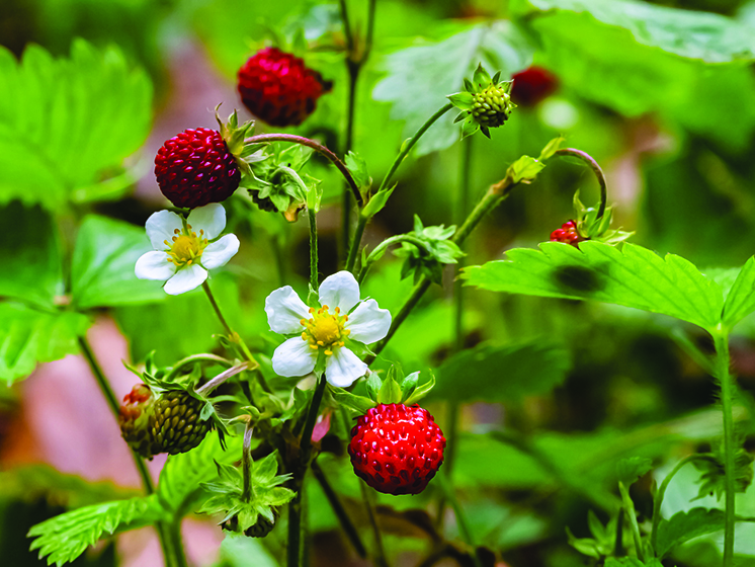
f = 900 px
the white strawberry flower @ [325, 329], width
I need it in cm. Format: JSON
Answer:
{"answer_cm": 1.5}
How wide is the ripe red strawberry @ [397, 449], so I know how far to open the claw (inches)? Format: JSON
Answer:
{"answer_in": 0.4}
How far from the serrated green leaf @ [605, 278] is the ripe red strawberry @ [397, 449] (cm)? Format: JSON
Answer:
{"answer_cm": 4.2}
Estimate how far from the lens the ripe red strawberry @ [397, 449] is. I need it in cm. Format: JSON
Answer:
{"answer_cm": 10.7}
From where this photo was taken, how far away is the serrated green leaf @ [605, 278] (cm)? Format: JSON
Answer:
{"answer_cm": 12.7}
